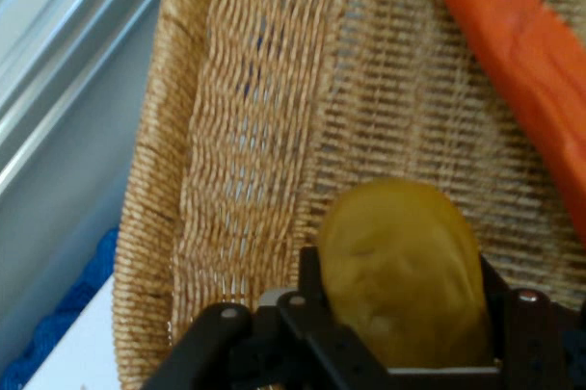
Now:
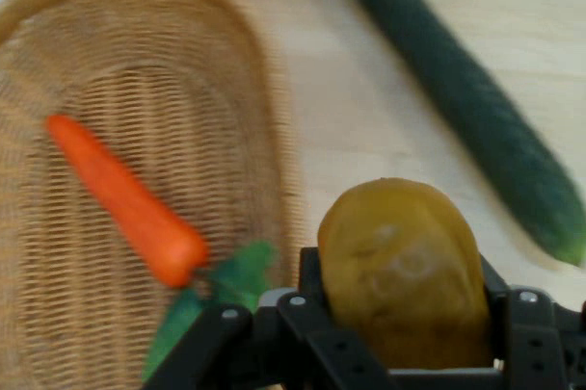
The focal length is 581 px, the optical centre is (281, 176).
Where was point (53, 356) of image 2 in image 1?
hidden
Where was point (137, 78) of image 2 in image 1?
out of view
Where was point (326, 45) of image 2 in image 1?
out of view
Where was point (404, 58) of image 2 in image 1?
out of view
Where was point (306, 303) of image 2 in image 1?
on the gripper
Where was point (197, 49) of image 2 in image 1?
out of view
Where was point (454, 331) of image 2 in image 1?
moved
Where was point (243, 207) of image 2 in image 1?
out of view
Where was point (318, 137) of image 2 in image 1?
out of view
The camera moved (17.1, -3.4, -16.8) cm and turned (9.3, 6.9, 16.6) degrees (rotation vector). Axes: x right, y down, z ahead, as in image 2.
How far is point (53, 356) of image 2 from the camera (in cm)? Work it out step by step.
Same point in image 1: hidden, so can't triangulate
Depth ≈ 39.6 cm
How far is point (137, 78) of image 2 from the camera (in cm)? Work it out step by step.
Same point in image 1: out of view, so can't triangulate
Depth ≈ 44.5 cm
